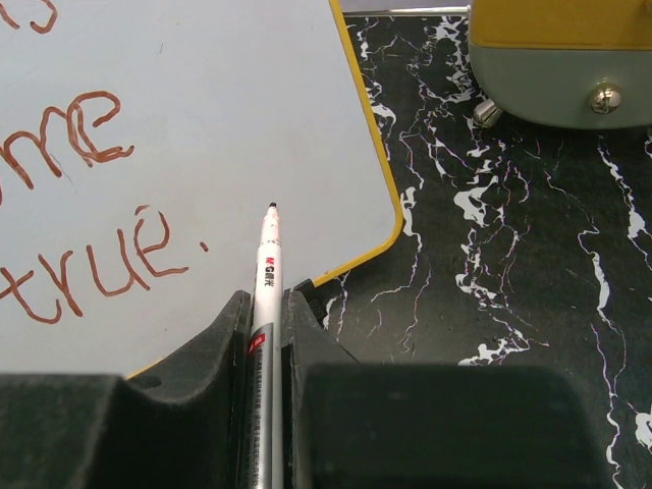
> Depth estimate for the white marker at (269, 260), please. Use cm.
15.6cm
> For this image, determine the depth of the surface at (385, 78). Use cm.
48.2cm
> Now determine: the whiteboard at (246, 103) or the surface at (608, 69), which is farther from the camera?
the surface at (608, 69)
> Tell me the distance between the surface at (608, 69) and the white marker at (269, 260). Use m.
0.332m
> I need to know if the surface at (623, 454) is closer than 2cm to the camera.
no
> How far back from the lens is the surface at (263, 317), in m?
0.131m
